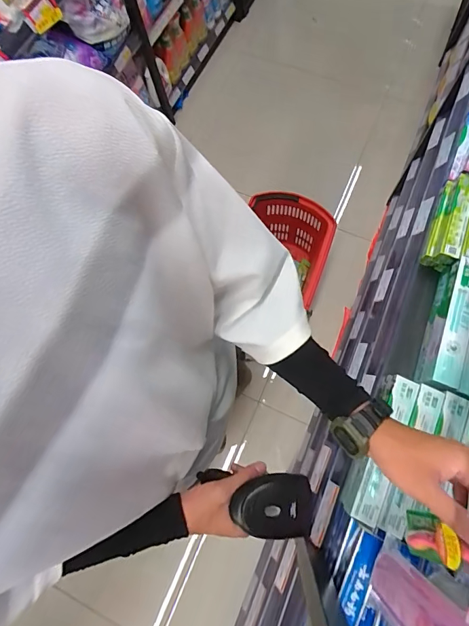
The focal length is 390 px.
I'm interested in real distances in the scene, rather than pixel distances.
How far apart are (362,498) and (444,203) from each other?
57.1 centimetres

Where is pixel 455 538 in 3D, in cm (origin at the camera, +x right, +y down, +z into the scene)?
(19.7, 19.6, 35.9)

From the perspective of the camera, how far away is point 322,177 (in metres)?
2.233

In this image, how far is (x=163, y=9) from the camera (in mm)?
1419

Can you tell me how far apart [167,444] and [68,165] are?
0.981 ft

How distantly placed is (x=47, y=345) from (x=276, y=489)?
332 millimetres

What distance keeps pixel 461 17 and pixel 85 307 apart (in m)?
2.149

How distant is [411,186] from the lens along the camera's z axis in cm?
124.0

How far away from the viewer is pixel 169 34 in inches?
60.17

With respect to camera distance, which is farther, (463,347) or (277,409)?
(277,409)

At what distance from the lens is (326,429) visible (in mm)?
1027

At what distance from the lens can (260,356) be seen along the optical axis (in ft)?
1.496

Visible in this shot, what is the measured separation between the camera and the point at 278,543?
1079mm

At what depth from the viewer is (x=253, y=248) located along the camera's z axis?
0.406m

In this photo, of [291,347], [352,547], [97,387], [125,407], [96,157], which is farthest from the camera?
[352,547]

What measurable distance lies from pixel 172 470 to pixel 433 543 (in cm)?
28.7

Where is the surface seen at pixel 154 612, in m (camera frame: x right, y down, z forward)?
(-0.249, 0.940, 1.390)

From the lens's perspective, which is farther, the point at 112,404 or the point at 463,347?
the point at 463,347

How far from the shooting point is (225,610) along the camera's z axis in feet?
4.645

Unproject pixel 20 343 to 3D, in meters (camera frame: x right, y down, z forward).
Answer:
(-0.115, 0.014, 0.220)

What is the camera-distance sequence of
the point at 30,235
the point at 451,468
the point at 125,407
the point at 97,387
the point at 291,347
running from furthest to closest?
the point at 291,347, the point at 451,468, the point at 125,407, the point at 97,387, the point at 30,235

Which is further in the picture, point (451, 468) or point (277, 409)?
point (277, 409)

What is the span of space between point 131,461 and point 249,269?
21.2cm
